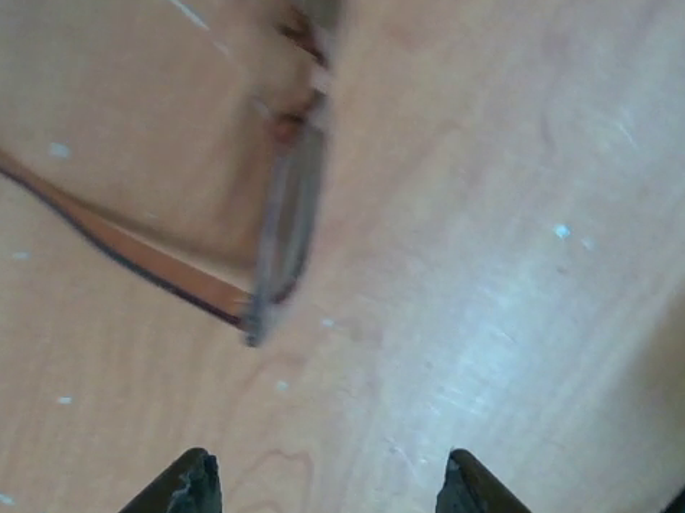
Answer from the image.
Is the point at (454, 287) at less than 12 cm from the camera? no
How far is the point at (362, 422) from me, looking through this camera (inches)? I'd estimate 8 in.
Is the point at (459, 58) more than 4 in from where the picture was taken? yes
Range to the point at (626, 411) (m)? Roughly 0.20 m from the viewpoint.
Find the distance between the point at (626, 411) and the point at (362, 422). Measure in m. My estimate is 0.09 m.
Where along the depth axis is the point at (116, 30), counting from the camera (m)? About 0.17 m from the camera.
